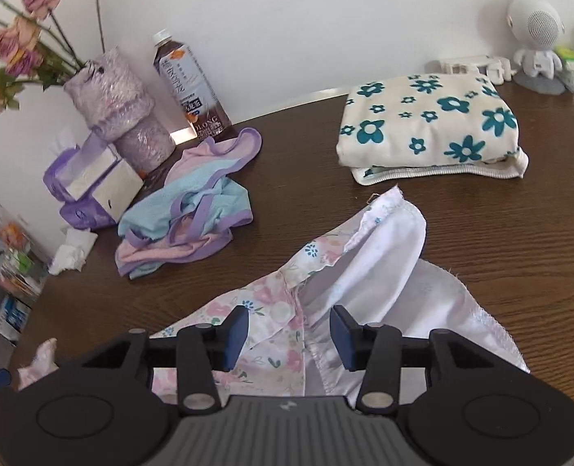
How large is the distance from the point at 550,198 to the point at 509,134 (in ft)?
0.206

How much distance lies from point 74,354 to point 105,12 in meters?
0.556

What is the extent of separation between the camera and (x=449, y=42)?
1.075 feet

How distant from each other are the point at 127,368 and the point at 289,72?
0.469m

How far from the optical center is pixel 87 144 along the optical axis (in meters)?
0.372

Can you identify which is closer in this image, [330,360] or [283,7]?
[330,360]

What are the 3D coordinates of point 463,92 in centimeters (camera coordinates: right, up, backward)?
(16.2, 13.1, -22.5)

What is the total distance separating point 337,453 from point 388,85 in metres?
0.317

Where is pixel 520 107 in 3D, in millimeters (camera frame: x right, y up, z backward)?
(278, 152, -261)

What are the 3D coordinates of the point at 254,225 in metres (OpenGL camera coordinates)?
(-0.031, 0.007, -0.295)

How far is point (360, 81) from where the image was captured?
0.417 metres

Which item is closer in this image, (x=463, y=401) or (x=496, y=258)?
(x=463, y=401)

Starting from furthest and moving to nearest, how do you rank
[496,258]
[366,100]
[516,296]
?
[366,100]
[496,258]
[516,296]

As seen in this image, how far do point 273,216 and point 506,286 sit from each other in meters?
0.211

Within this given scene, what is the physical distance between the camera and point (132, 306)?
0.945 ft

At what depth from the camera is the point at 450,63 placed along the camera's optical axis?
32.7 cm

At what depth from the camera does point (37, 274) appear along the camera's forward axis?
134.3 centimetres

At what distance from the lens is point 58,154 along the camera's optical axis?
40.4 cm

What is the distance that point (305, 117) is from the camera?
0.416 metres

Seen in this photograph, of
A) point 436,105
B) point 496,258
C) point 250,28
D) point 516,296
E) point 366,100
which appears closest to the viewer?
point 516,296

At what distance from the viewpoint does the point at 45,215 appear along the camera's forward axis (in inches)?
41.07

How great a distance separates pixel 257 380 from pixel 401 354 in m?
0.110

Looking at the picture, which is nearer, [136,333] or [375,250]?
[136,333]
